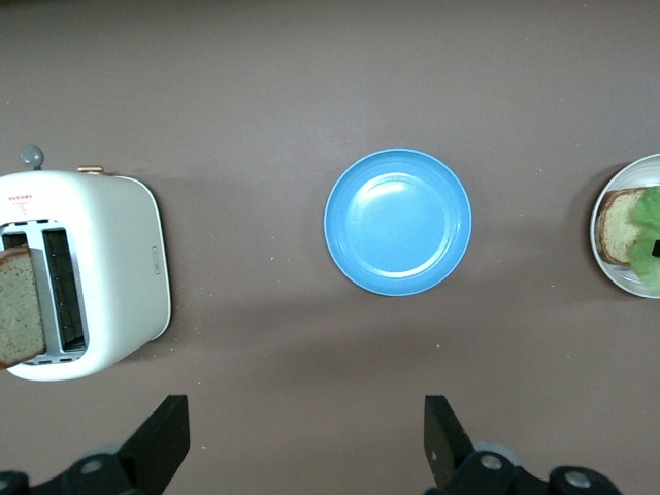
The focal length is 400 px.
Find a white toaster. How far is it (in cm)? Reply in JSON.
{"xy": [88, 224], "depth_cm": 40.7}
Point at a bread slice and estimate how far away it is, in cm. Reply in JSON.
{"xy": [22, 327], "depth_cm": 38.8}
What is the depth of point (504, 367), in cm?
58.2
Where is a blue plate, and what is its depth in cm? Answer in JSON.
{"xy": [397, 208], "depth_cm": 55.3}
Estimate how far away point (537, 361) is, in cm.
58.1
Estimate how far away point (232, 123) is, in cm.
55.0
